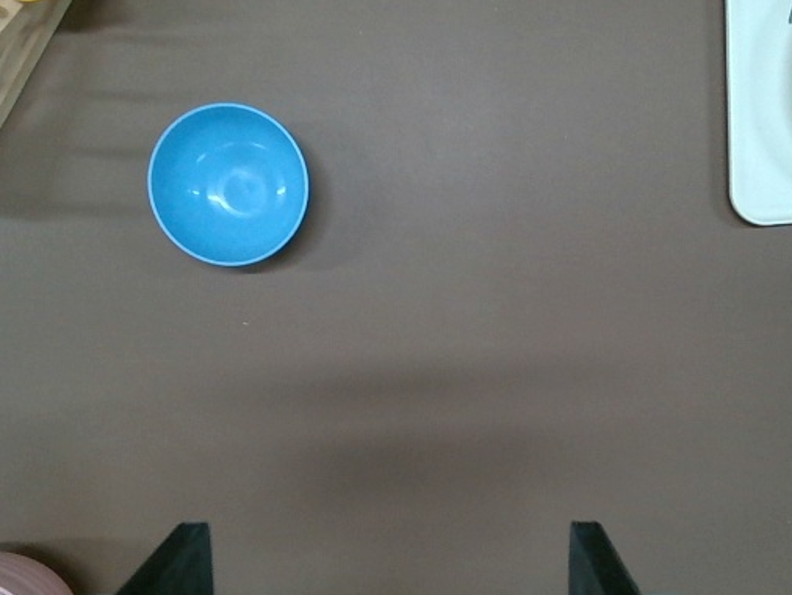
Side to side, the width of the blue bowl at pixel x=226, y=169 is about 13.1 centimeters.
